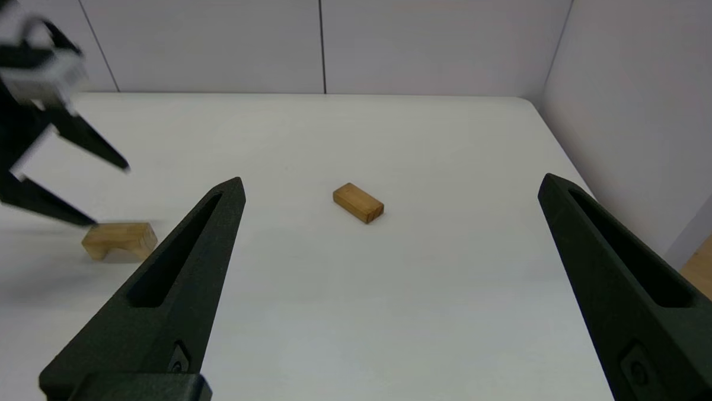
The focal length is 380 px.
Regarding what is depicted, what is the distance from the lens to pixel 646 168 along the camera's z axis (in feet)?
1.401

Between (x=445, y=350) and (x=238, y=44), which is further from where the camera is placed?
(x=238, y=44)

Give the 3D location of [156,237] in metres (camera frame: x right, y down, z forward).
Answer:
(-0.219, 0.041, 0.418)

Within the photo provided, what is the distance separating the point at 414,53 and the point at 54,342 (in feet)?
2.003

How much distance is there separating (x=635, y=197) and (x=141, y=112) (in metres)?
0.740

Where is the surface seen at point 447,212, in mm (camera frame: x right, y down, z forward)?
(108, 14, 449)

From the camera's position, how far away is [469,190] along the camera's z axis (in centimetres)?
48.1

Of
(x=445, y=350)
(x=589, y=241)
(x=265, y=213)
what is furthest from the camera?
(x=265, y=213)

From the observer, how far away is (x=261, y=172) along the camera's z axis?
513 millimetres

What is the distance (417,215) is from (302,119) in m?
0.287

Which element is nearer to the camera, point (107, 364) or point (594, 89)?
point (107, 364)

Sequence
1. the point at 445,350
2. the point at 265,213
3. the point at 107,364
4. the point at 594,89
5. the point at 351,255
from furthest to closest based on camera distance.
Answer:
the point at 594,89
the point at 265,213
the point at 351,255
the point at 445,350
the point at 107,364

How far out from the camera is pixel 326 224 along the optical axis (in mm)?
435

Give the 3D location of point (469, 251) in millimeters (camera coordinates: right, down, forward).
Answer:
(118, 54, 400)

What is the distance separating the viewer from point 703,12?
0.368 m

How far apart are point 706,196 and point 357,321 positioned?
0.339 meters

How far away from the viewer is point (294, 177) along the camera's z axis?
50.5 centimetres

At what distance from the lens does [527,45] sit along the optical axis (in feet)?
2.101

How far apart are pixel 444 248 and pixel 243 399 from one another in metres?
0.236

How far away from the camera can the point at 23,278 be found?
37.6 cm

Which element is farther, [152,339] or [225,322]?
[225,322]

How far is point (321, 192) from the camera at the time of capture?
1.575 ft

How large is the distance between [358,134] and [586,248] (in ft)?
1.680
